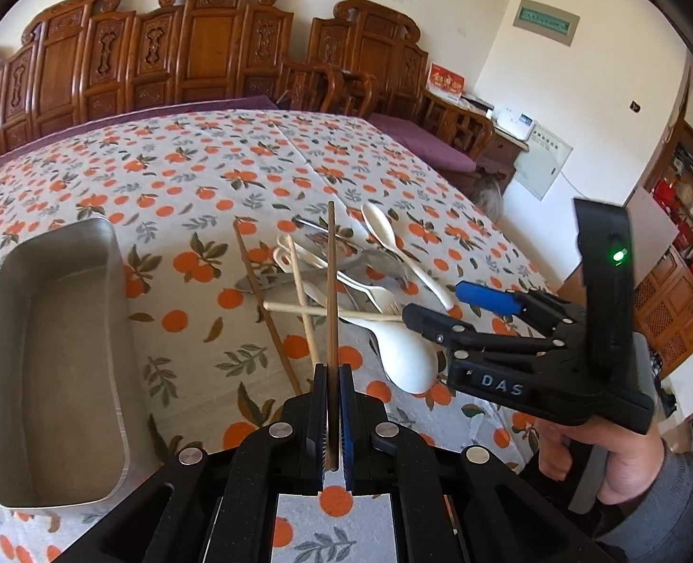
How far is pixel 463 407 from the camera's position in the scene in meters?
0.21

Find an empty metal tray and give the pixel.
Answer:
(65, 381)

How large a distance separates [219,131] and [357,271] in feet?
1.34

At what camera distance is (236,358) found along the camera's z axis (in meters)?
0.19

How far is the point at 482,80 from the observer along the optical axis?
5.080ft

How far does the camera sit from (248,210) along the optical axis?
12.20 inches

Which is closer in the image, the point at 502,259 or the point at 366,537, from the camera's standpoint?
the point at 366,537

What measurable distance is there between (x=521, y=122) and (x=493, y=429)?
190.6cm

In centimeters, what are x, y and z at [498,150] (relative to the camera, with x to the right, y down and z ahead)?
(87.8, -76.3, 139.0)

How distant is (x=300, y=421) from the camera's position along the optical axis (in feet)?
0.26

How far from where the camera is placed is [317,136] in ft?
1.76

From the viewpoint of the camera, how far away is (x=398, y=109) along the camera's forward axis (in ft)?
4.68

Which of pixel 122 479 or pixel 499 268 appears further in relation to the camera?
pixel 499 268

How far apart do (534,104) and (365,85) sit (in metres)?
1.35

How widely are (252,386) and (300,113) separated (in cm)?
68.1

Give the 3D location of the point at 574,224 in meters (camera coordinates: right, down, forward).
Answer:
(1.348, -0.358, 1.307)

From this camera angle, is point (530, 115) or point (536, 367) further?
point (530, 115)

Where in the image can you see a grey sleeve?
(671, 505)

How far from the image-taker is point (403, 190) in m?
0.46

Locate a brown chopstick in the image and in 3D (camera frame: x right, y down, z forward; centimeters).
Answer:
[332,282], at (-0.8, 0.0, 16.9)
